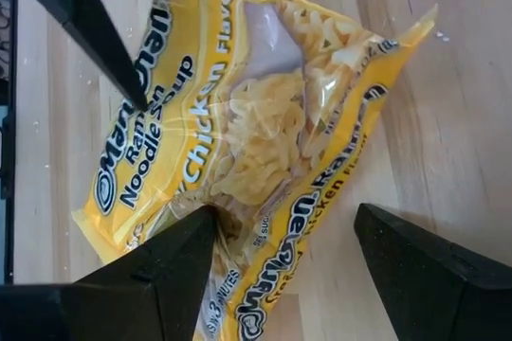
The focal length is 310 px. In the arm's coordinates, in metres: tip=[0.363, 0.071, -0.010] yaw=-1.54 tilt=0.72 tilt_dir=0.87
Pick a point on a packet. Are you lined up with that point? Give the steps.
Packet: at (299, 64)
Where the gripper would land if lowered vertically: (294, 221)
Error right in the image ≈ 0.009 m
Error up in the image ≈ 0.051 m
Image right, in the arm's axes = (cos(yaw), sin(yaw)) = (cos(-1.54), sin(-1.54)) = (0.031, -1.000)
Image up, in the arm's axes = (-sin(yaw), cos(yaw)) = (1.000, 0.031)
Move = error right × image right + error up × image up = 0.009 × (0.031, -1.000) + 0.051 × (1.000, 0.031) = (0.051, -0.007) m
New position = tip + move = (0.363, 0.071) + (0.051, -0.007) = (0.414, 0.064) m
Distance to move = √(0.051² + (-0.007)²) = 0.051 m
Lined up (within 0.02 m)? 0.051 ≥ 0.02, so no
